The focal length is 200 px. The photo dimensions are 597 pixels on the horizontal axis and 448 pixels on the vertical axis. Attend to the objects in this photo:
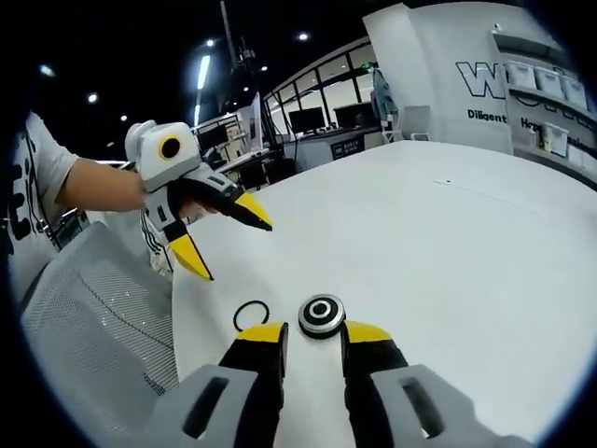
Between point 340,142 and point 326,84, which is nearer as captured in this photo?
point 340,142

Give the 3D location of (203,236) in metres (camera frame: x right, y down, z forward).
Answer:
(-0.245, 0.017, 0.427)

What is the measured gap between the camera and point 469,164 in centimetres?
44.2

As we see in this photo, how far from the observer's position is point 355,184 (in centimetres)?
47.3

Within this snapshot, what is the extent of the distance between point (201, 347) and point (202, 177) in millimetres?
194

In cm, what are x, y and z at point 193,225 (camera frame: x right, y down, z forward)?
(-33.7, -1.2, 52.2)

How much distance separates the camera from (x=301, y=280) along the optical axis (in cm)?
23.1

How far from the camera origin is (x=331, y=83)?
3285mm

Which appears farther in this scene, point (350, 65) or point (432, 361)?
point (350, 65)

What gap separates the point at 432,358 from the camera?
107 mm

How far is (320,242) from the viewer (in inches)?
11.50

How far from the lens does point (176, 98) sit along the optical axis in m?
2.793

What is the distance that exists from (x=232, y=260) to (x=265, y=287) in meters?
0.101

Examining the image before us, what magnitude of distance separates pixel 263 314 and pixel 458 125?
1.229 metres

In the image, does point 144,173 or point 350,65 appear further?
point 350,65

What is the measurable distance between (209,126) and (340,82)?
342.3cm

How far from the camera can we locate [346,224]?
1.042 feet
